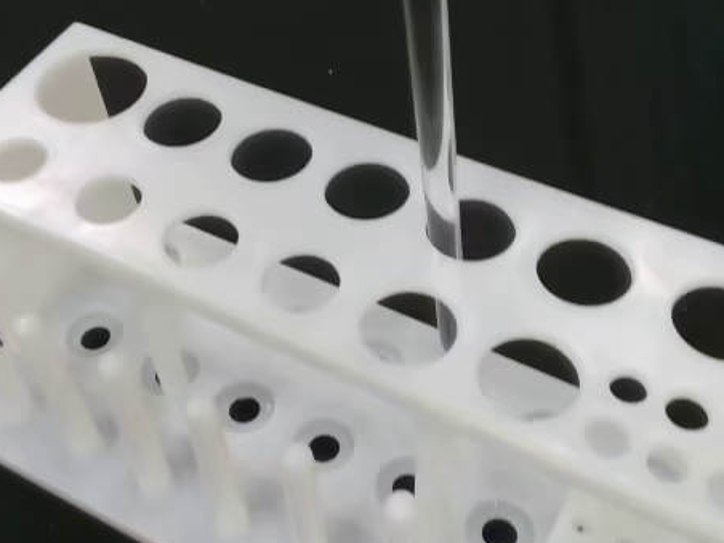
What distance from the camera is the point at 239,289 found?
0.23m

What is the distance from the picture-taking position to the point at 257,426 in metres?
0.30

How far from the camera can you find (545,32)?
0.42m

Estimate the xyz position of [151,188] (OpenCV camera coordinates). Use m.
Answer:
(-0.054, -0.021, 0.248)

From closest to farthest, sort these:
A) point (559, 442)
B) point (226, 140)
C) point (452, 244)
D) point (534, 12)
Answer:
point (559, 442) → point (452, 244) → point (226, 140) → point (534, 12)

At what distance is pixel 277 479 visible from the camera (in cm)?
28.6

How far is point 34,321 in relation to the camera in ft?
0.81

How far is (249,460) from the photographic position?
29.0 centimetres

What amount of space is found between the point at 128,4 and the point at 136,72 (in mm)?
162

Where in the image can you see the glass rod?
(425, 76)

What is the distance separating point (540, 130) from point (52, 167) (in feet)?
0.66

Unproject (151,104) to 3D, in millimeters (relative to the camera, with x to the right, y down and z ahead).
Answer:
(-58, -46, 268)

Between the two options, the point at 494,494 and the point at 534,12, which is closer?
the point at 494,494

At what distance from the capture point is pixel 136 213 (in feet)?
0.80

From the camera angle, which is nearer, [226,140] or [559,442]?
[559,442]

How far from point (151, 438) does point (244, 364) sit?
0.173 ft

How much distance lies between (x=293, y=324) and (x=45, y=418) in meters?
0.12

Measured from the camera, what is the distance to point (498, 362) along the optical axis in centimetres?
31.3
